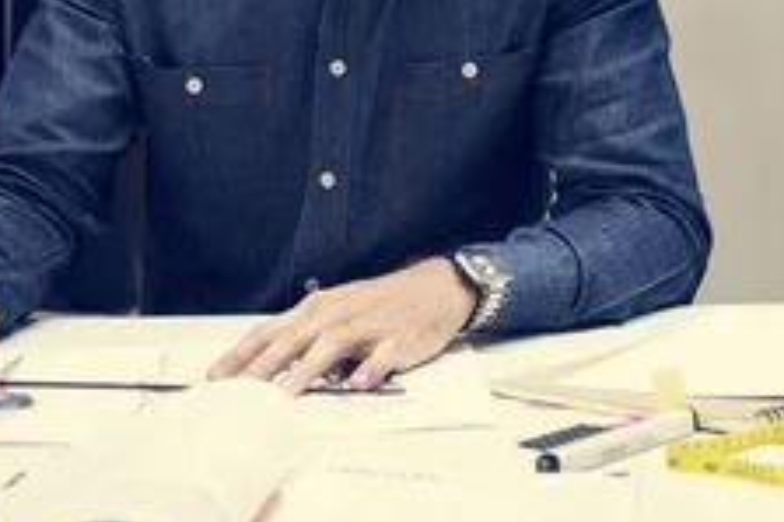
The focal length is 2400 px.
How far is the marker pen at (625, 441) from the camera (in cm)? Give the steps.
Edge pixels: (537, 471), (697, 418)
Actual size across the line of sight ≈ 11.2 cm
Size in pixels = √((697 - 537)² + (471 - 418)²) = 169 px
Distance = focal length × actual size / size in pixels = 2400 × 11.2 / 169 = 159.1 cm
